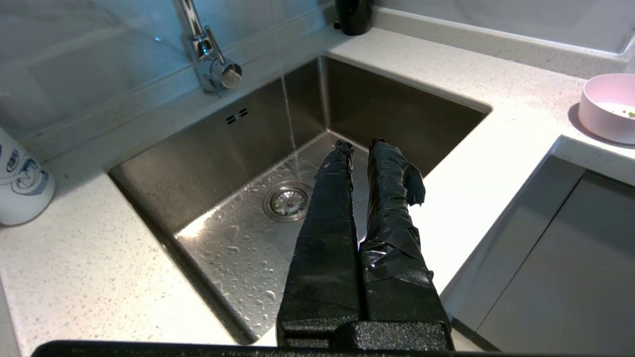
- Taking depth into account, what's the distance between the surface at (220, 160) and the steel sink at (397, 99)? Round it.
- Roughly 37 cm in a straight line.
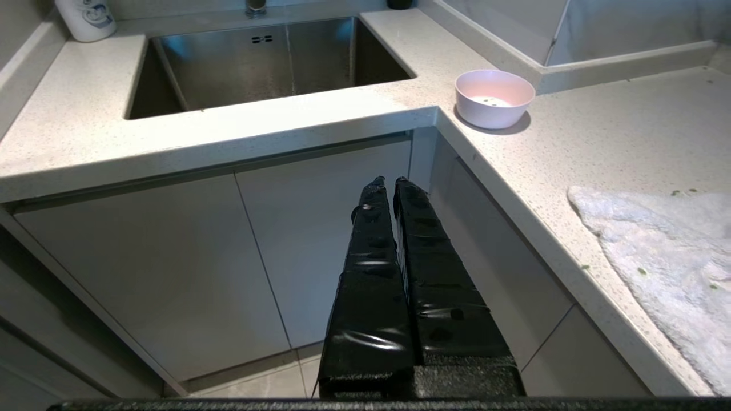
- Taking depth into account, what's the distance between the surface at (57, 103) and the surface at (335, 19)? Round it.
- Roughly 61 cm in a straight line.
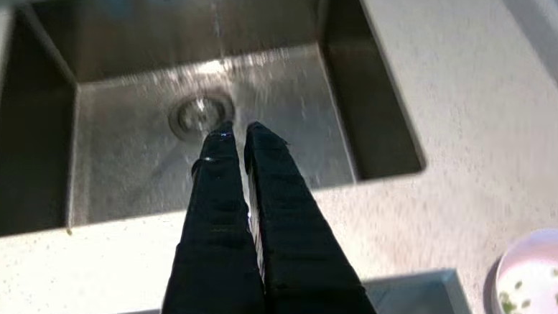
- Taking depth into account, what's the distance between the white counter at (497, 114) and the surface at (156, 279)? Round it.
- Roughly 39 cm in a straight line.
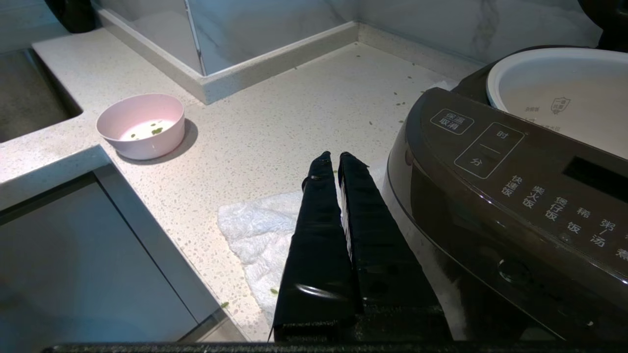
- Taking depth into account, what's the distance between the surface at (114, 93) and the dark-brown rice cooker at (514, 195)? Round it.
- Roughly 64 cm in a straight line.
